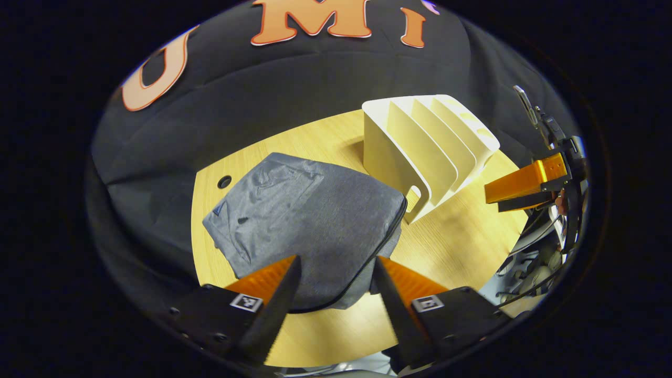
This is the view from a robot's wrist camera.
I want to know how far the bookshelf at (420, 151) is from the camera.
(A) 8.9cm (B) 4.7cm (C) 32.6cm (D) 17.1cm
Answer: (C)
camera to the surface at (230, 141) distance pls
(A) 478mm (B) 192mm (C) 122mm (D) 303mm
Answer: (A)
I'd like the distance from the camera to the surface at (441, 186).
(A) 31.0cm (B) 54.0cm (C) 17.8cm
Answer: (A)
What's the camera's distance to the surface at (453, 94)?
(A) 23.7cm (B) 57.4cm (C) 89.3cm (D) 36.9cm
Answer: (B)
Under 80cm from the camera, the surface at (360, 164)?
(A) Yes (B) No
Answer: (A)
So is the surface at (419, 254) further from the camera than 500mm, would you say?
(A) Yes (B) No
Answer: (B)
